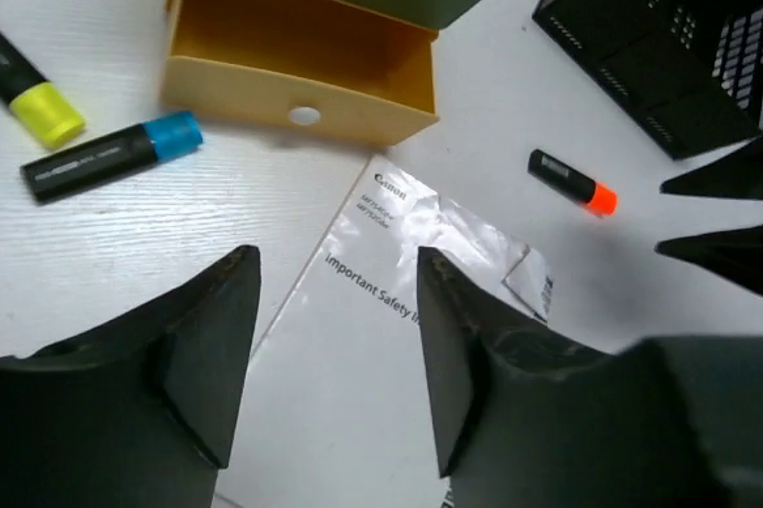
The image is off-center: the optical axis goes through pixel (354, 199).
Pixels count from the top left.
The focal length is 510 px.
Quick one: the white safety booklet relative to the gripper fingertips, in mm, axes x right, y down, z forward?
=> (22, 66, 225)
